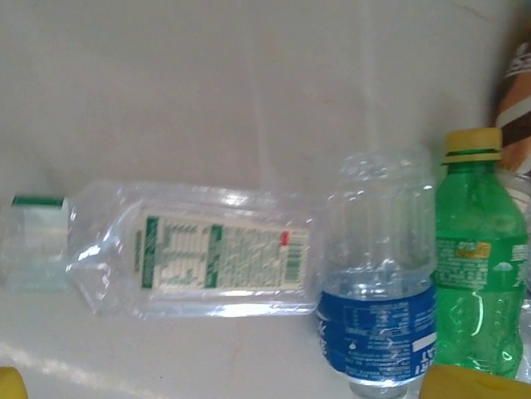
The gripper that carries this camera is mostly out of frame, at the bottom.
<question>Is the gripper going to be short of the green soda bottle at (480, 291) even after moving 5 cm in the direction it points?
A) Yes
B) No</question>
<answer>A</answer>
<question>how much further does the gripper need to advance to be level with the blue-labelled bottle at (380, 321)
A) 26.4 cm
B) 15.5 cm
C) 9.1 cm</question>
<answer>C</answer>
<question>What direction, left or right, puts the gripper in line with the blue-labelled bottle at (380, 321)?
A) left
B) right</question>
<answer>B</answer>
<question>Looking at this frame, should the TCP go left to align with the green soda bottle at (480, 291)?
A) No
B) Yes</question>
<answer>A</answer>
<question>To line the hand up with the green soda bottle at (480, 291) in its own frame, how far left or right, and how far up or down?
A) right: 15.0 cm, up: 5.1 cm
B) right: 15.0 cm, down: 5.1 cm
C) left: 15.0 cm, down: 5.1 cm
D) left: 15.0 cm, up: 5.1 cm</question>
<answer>B</answer>
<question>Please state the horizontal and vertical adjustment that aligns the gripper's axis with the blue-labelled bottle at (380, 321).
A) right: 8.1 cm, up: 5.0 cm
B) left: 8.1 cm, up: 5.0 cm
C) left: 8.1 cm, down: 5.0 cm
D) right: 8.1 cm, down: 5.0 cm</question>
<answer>D</answer>
